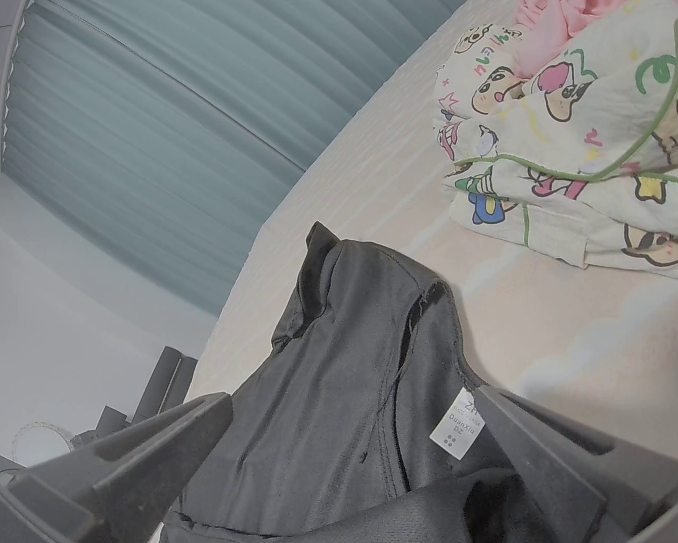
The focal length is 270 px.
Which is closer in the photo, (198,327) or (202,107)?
(202,107)

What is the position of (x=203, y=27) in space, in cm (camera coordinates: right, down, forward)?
(-72.1, -125.5, 99.5)

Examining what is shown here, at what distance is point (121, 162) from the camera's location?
4.808 feet

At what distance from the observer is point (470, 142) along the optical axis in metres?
0.17

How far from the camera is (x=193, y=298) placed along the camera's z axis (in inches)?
90.91

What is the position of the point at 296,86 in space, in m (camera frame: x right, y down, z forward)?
(-0.228, -0.971, 1.230)

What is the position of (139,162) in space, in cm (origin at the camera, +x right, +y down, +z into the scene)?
(-135.0, -72.1, 148.2)

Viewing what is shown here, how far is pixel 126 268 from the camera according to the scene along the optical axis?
203.7cm

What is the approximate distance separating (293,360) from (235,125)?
153.2cm

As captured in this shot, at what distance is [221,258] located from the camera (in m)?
2.04

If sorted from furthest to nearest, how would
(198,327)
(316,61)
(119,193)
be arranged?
(198,327) > (119,193) > (316,61)

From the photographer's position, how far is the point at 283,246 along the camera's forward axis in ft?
2.24

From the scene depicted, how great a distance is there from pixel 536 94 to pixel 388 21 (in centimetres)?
144.7

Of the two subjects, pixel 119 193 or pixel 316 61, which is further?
pixel 119 193

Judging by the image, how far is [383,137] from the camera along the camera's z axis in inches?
20.05

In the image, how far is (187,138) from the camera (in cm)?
140.8

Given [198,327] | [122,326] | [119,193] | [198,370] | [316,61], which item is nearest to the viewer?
[198,370]

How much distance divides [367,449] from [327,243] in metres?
0.20

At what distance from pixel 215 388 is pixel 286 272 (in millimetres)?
299

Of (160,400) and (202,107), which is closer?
(202,107)

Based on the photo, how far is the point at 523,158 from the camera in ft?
0.41

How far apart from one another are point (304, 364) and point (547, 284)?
0.739 feet
